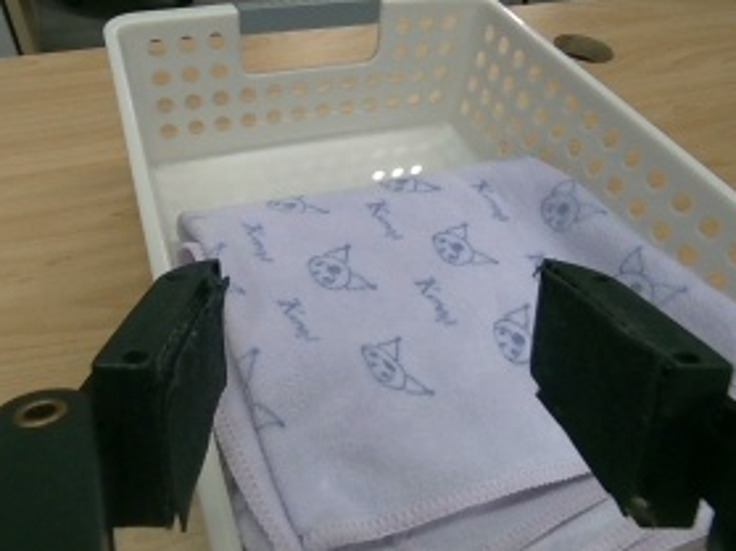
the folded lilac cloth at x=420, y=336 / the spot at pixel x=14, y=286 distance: 185 mm
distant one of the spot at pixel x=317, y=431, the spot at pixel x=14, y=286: the spot at pixel x=14, y=286
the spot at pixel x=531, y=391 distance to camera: 217 mm
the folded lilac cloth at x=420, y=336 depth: 223 mm
